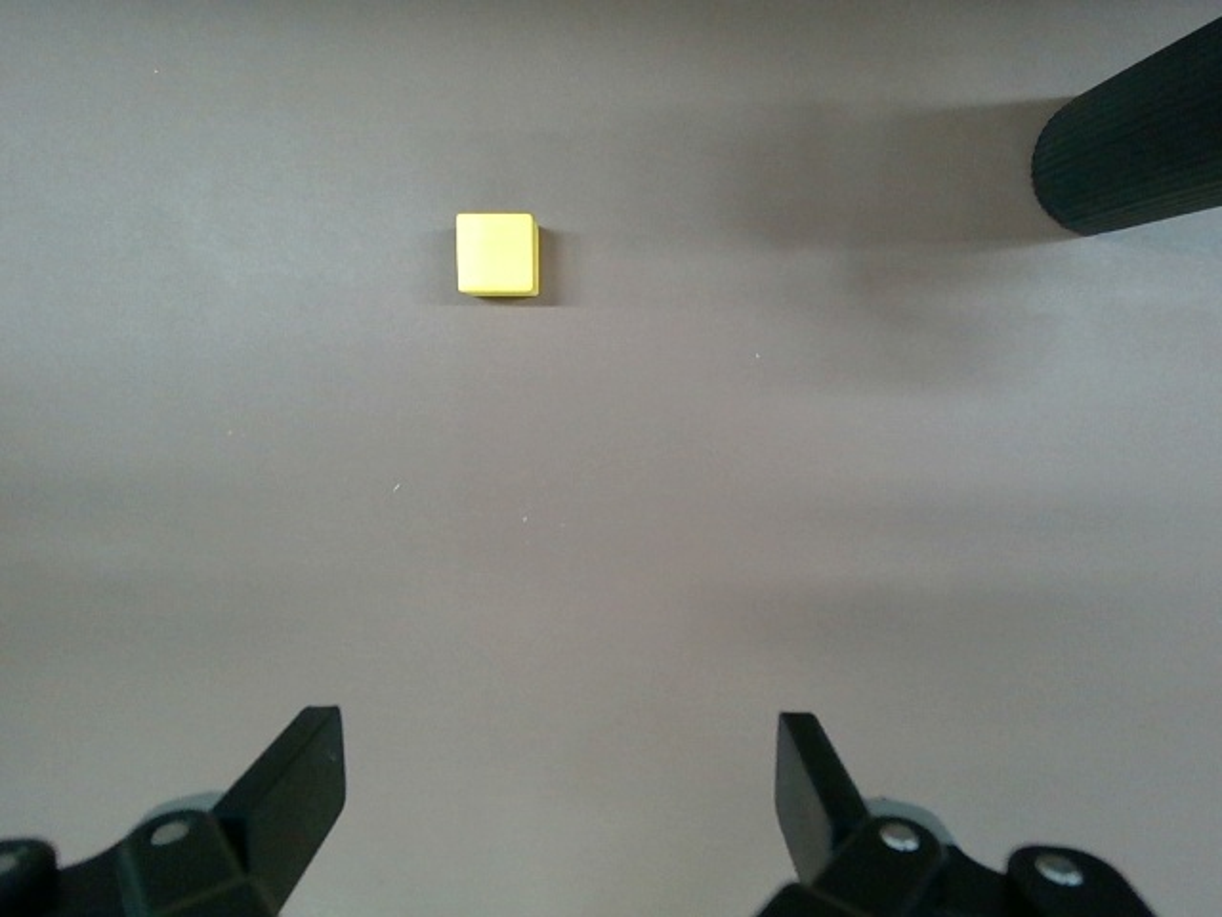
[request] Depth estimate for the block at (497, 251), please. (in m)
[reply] 0.479 m
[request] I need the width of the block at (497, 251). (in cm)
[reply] 5.4 cm
